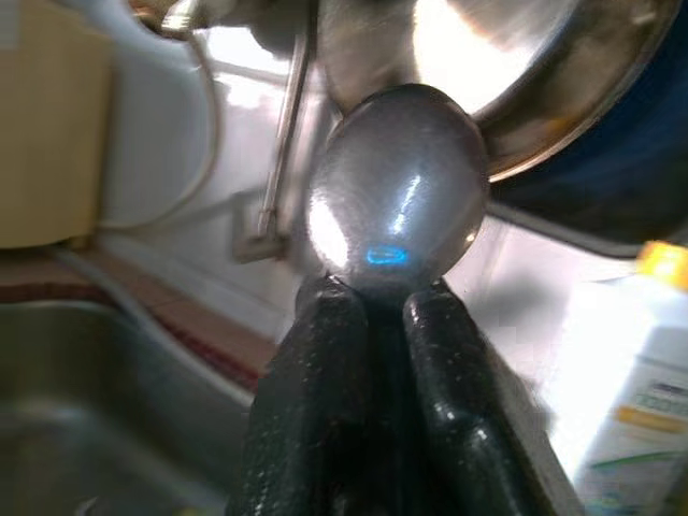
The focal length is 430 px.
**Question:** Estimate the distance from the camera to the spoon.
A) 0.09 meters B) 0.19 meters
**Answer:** A)

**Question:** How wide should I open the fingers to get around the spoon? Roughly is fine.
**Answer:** 0.04 meters

